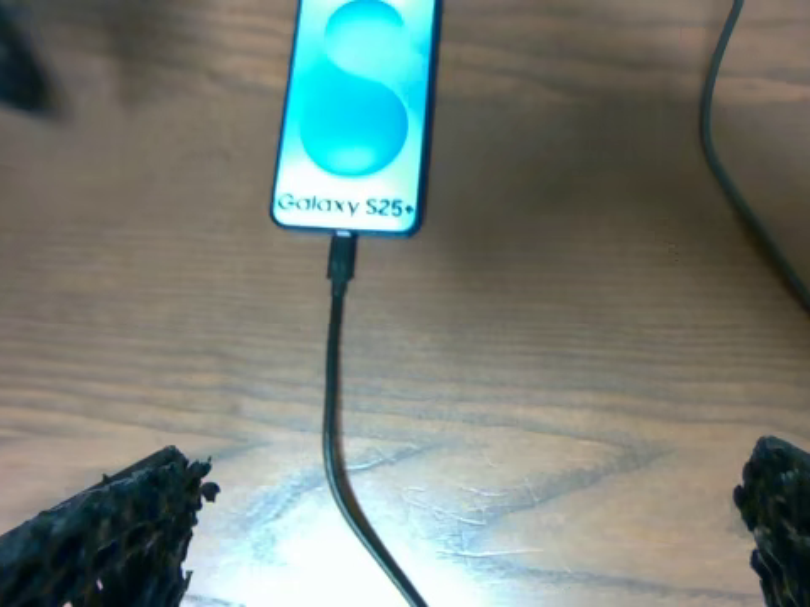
From the hand's current position, the phone at x=351, y=110 is to the left.
Along the gripper's pointing direction, the phone at x=351, y=110 lies ahead of the fingertips by 22.1 centimeters.
